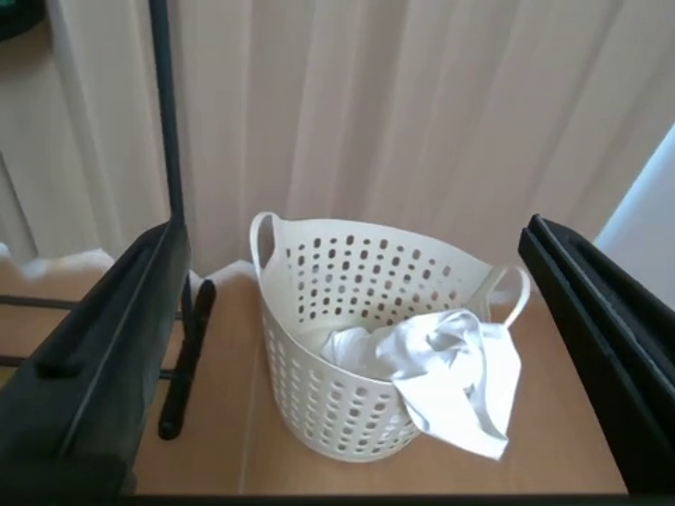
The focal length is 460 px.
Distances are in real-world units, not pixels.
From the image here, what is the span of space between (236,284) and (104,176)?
0.423 meters

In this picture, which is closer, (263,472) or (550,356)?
(263,472)

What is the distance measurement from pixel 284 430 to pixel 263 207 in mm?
523

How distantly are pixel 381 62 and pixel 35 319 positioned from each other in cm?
96.2

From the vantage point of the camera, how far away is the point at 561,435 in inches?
40.18

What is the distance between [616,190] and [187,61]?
3.321 ft

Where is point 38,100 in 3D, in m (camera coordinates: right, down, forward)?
(-0.615, -0.314, 0.913)

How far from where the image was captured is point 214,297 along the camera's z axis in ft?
3.800

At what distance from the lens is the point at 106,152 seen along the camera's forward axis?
96.4 cm

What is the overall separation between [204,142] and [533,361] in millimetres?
962

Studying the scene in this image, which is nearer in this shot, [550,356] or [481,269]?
[481,269]

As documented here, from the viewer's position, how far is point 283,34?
33.81 inches

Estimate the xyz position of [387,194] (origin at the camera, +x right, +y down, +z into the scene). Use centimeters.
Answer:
(11.6, -13.6, 107.5)

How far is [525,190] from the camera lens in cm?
109.8

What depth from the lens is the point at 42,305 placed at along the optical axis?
3.490ft

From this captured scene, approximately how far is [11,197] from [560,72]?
121.1 cm

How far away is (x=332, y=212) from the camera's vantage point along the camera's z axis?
44.73 inches

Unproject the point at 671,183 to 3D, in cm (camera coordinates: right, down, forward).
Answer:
(72.9, -15.2, 100.6)

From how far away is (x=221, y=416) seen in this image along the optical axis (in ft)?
3.039

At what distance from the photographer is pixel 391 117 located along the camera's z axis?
3.107 feet
